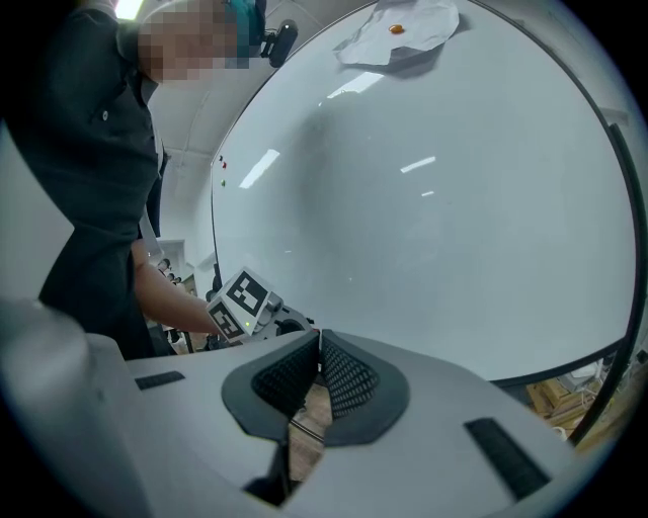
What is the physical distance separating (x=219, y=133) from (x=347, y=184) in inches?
94.31

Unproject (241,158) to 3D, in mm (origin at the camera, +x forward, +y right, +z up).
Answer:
(419, -276, 330)

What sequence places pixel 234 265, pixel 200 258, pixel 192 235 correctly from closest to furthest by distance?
pixel 234 265
pixel 200 258
pixel 192 235

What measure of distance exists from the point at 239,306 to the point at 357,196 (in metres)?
0.224

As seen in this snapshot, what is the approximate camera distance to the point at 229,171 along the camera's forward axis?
1.598 ft

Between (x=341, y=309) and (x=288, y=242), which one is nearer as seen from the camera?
(x=341, y=309)

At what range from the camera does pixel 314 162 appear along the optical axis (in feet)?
0.820

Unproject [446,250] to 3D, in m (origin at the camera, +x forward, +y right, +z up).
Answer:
(0.155, 0.145, 0.008)

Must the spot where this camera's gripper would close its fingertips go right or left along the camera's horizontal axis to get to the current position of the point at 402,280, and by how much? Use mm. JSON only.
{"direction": "right", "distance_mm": 112}

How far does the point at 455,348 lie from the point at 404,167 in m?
0.256

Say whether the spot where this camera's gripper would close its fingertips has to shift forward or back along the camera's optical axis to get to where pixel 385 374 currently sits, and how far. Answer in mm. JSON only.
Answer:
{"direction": "back", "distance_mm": 55}

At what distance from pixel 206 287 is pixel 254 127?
3080mm

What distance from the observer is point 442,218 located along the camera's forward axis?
0.152m

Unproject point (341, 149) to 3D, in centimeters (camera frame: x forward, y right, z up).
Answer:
(21.5, 2.8, 17.4)

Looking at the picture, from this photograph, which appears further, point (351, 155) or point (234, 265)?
point (234, 265)

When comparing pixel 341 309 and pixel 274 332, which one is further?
pixel 341 309

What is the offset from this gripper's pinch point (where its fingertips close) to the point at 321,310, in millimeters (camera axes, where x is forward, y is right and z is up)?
(177, 1, -48)

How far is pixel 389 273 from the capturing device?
0.200m

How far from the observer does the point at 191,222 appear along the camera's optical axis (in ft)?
8.301

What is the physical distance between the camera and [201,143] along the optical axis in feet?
4.738

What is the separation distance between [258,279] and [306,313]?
0.134 metres

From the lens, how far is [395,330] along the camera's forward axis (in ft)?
0.668

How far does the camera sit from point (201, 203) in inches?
79.85

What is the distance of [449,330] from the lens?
159 millimetres

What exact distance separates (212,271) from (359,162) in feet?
9.147

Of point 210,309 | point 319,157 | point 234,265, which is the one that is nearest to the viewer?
point 210,309

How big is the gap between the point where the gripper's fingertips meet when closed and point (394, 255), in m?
0.143
